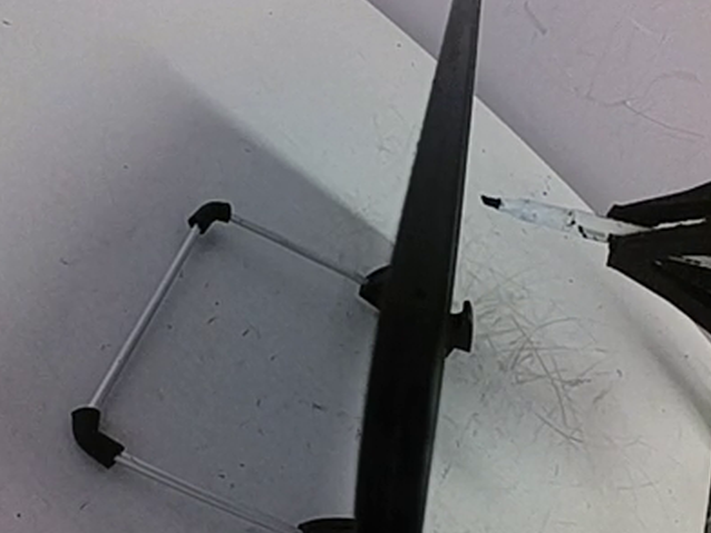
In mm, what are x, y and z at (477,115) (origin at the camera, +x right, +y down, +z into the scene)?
(131, -164, 645)

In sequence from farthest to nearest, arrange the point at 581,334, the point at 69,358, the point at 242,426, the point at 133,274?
the point at 581,334, the point at 133,274, the point at 242,426, the point at 69,358

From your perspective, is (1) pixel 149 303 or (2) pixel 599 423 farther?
(2) pixel 599 423

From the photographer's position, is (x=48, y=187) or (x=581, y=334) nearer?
(x=48, y=187)

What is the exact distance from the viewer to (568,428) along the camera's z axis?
1.248 ft

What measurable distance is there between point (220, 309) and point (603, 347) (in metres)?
0.321

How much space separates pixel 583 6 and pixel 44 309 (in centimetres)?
61.5

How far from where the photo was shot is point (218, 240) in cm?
32.7

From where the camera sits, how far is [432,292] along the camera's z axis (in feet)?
0.204

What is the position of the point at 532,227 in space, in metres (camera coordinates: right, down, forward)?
(0.157, -0.036, 0.535)

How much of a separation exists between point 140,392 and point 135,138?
164 millimetres

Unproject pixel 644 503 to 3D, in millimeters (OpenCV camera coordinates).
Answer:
(200, 163, 374)

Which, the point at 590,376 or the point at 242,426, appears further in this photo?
the point at 590,376

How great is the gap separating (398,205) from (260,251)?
5.38 inches

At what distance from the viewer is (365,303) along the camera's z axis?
1.163 feet

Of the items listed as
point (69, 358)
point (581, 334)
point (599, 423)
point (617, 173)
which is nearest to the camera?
point (69, 358)

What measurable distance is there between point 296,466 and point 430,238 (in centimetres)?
22.0

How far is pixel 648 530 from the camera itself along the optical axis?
0.358 meters

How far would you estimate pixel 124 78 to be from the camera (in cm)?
37.3

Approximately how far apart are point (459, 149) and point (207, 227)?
26.8cm

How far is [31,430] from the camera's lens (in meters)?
0.210

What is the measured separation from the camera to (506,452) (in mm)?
338

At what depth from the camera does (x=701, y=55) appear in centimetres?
56.4
